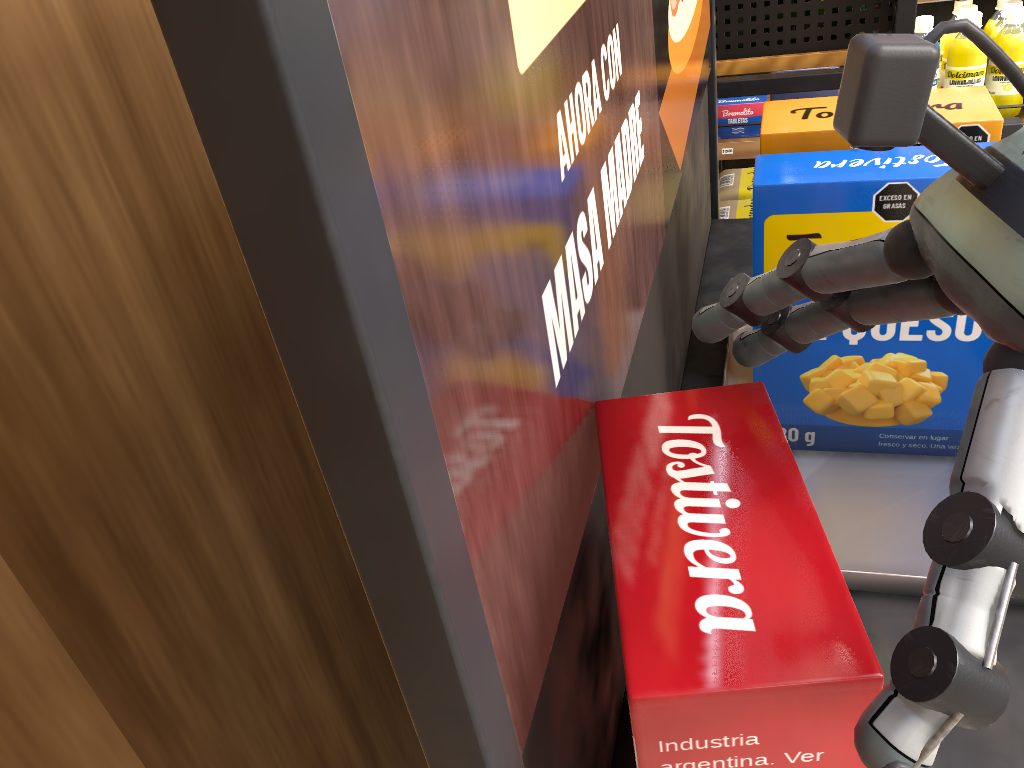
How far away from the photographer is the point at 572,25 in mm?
309

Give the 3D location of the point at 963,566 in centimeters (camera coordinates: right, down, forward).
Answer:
(10.8, 4.4, 20.5)

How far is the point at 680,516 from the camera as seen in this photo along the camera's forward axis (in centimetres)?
29.5

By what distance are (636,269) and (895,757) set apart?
29.5 centimetres

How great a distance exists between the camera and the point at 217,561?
49.0cm

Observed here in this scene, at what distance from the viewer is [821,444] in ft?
1.965

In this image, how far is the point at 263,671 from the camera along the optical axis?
0.537 m

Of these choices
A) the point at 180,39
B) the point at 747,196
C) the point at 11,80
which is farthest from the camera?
the point at 747,196

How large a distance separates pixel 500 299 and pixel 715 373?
0.500 metres

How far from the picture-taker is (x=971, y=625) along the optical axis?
0.200m

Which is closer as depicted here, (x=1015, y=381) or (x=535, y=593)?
(x=1015, y=381)

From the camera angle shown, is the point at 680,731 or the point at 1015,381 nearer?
the point at 1015,381

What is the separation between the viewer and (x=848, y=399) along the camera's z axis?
57.3 cm

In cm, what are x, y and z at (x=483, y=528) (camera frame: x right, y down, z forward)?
(-0.8, 3.8, 22.9)

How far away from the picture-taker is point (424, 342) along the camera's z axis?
0.618ft

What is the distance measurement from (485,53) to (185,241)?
29.0 cm

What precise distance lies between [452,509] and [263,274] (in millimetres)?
73

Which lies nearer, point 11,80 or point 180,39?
point 180,39

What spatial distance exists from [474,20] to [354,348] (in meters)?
0.104

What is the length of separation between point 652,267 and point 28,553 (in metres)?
0.352

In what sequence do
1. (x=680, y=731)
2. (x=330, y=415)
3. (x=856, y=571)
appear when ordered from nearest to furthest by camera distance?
1. (x=330, y=415)
2. (x=680, y=731)
3. (x=856, y=571)

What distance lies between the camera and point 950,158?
0.223 m

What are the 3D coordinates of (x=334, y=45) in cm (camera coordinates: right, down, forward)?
(-2.9, -5.6, 14.2)
